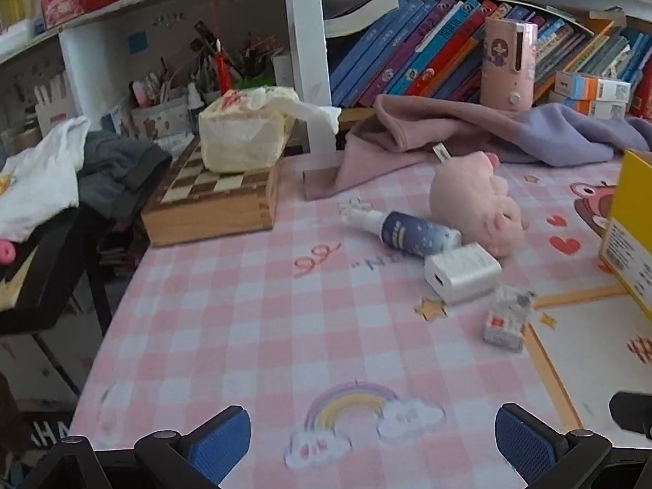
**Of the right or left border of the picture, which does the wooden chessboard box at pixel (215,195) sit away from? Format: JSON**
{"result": "right"}

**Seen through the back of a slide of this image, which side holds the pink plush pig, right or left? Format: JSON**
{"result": "left"}

